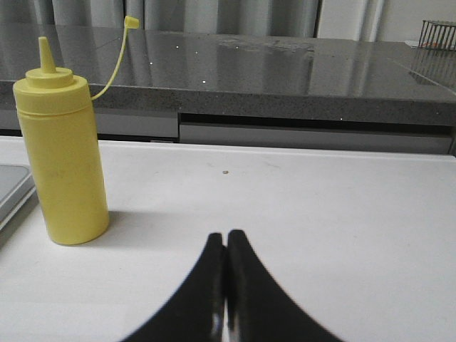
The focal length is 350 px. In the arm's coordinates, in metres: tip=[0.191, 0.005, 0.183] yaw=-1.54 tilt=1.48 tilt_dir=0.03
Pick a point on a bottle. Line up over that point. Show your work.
Bottle: pixel (63, 157)
Spot straight below the gripper: below the image
Gap right in the image ≈ -0.147 m
Gap up in the image ≈ 0.192 m
Image right, in the arm's axes = (cos(yaw), sin(yaw)) = (cos(-1.54), sin(-1.54)) = (0.031, -1.000)
Image up, in the arm's axes = (-sin(yaw), cos(yaw)) = (1.000, 0.031)
Move = gap right × image right + gap up × image up = -0.147 × (0.031, -1.000) + 0.192 × (1.000, 0.031) = (0.187, 0.153) m
New position = tip + move = (0.191, 0.005) + (0.187, 0.153) = (0.378, 0.158) m
Length of the move = √(0.187² + 0.153²) = 0.242 m
Already lined up (within 0.02 m)? 0.242 ≥ 0.02, so no
